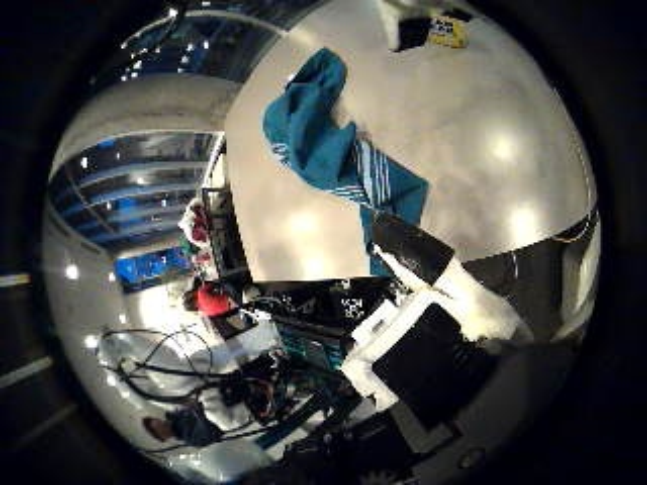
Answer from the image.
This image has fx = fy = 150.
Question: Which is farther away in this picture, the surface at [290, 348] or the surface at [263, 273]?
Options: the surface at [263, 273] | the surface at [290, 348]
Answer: the surface at [263, 273]

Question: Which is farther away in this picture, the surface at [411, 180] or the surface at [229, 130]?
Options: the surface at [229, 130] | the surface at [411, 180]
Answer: the surface at [229, 130]

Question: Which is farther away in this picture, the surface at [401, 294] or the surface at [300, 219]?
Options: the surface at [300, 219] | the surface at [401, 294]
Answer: the surface at [401, 294]

